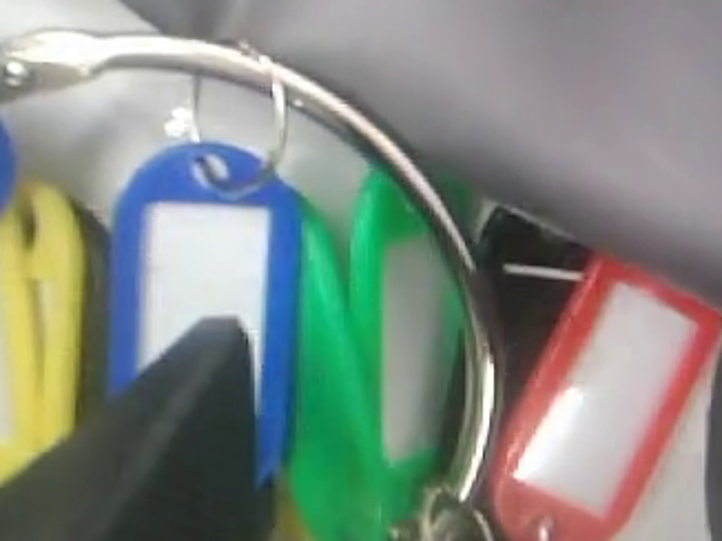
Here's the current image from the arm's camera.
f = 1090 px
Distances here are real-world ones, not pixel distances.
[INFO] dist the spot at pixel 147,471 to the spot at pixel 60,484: 0.6 centimeters
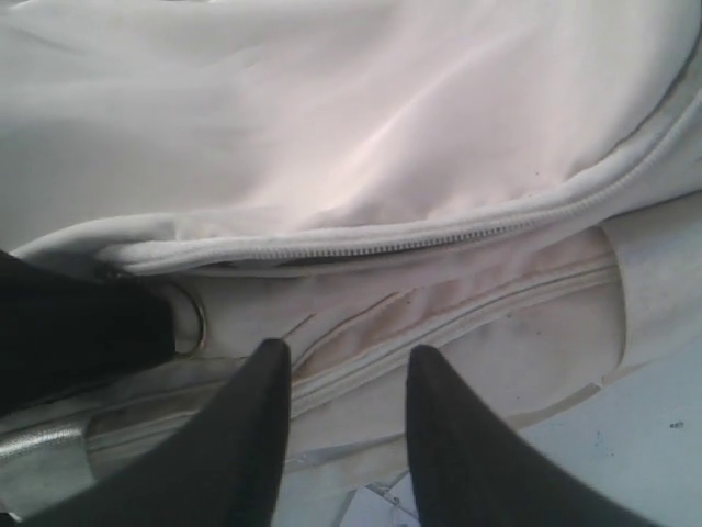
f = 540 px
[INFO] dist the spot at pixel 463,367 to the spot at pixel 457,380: 7.8 centimeters
